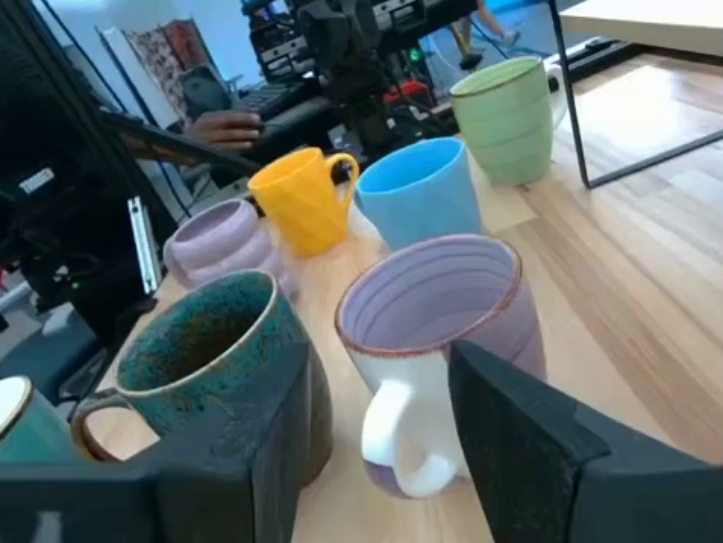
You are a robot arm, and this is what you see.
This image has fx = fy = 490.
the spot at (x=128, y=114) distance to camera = 27 inches.
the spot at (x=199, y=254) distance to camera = 17 inches.
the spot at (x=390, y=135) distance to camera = 28 inches.
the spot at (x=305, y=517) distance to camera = 11 inches.
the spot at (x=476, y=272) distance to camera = 10 inches.
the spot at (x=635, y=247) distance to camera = 14 inches.
